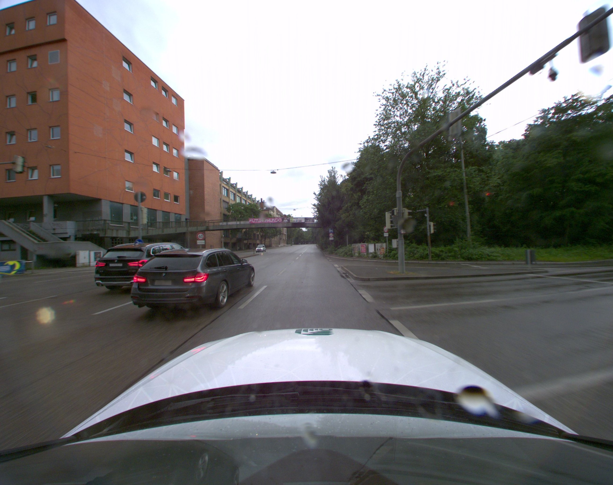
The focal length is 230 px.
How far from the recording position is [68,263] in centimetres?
2320

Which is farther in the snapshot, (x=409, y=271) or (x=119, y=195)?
(x=119, y=195)

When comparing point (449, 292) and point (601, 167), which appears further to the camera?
point (601, 167)

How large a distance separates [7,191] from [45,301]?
31521 millimetres

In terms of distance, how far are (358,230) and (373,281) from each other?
809 inches

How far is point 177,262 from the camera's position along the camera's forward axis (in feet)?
13.8

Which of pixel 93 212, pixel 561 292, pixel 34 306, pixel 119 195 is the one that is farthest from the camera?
pixel 119 195

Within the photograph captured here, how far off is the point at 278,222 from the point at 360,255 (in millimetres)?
22013

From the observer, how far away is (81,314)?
207 inches

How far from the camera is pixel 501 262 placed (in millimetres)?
17514

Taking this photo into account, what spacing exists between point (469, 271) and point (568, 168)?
27.2 meters

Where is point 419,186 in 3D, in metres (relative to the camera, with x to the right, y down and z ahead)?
(10.65, -5.27, 22.48)

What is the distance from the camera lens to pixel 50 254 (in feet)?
67.0

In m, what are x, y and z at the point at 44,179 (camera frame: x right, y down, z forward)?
(-27.72, -6.37, 23.86)

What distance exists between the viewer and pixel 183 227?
39082 millimetres

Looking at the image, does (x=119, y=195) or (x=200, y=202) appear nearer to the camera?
(x=119, y=195)

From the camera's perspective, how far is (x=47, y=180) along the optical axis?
23847 millimetres

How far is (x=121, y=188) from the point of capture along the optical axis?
2900 centimetres

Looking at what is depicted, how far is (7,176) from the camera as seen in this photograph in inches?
970

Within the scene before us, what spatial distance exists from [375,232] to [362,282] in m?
20.1

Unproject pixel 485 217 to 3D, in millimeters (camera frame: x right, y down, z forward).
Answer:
(24656, -3295, 32365)

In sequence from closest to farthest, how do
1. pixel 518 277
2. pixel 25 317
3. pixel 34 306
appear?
pixel 25 317 → pixel 34 306 → pixel 518 277

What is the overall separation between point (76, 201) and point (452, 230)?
43513 millimetres
